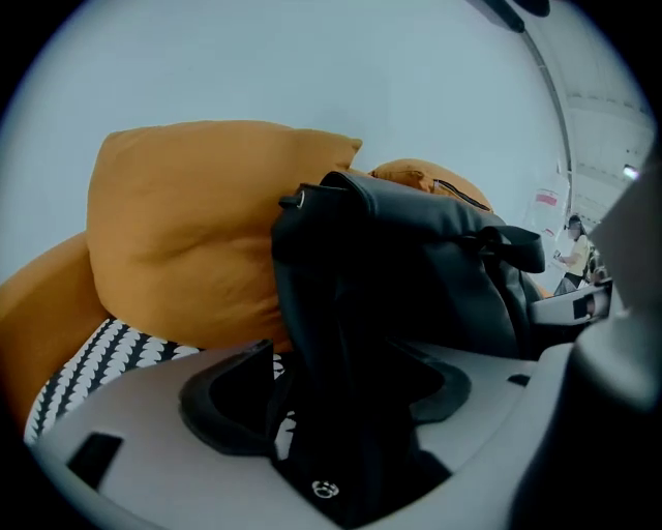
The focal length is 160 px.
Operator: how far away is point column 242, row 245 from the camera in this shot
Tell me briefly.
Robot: It's roughly 16.2 cm from the lens.
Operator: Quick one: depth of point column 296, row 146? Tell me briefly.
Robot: Depth: 15.5 cm.
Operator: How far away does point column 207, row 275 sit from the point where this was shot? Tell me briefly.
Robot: Maybe 14.7 cm.
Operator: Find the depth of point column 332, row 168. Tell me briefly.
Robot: It's roughly 18.3 cm from the lens.
